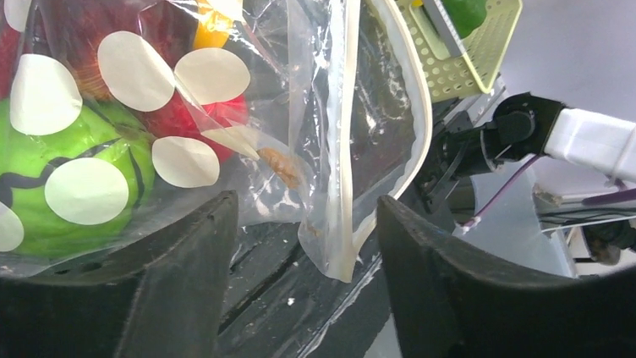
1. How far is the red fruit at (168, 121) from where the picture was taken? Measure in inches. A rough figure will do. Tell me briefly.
The red fruit at (168, 121) lies at roughly 5 inches from the camera.
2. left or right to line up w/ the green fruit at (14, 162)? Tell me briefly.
Horizontally, the green fruit at (14, 162) is offset from the gripper to the left.
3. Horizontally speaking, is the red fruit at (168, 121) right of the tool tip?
No
